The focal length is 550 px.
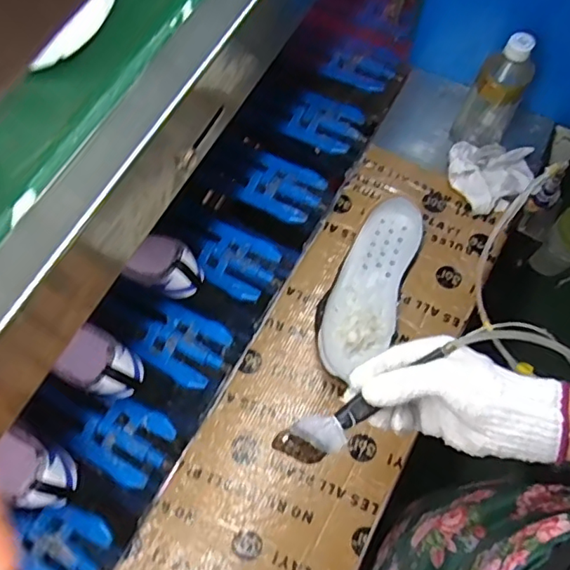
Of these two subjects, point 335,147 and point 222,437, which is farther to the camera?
point 335,147

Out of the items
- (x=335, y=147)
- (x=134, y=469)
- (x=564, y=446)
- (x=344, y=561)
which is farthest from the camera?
(x=335, y=147)

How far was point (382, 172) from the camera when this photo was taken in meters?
0.79

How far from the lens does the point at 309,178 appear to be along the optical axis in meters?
0.83

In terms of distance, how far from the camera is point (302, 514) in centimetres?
61.7

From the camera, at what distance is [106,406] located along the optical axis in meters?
0.71

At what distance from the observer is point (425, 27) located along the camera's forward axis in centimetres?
92.1

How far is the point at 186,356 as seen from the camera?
0.72 meters

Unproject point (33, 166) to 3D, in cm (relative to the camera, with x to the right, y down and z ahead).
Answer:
(-16.5, -7.8, 36.1)

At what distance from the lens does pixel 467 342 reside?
17.70 inches

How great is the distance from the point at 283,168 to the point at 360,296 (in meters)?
0.26

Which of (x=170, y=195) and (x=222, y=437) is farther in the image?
(x=222, y=437)

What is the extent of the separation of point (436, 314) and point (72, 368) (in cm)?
45.0

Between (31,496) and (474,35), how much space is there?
35.79 inches

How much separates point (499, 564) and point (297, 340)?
1.142ft

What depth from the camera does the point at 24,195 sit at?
0.35 m

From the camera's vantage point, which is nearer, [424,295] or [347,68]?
[424,295]

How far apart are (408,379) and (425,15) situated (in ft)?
2.35

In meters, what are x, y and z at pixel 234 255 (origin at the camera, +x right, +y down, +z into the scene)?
(-0.072, -0.042, 0.776)

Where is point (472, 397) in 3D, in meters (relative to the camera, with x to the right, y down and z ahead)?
(0.136, 0.082, 0.401)

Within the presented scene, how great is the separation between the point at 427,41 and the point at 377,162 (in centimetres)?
31.2

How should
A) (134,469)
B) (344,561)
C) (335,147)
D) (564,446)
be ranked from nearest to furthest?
1. (564,446)
2. (344,561)
3. (134,469)
4. (335,147)

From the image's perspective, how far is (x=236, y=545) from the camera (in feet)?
1.99
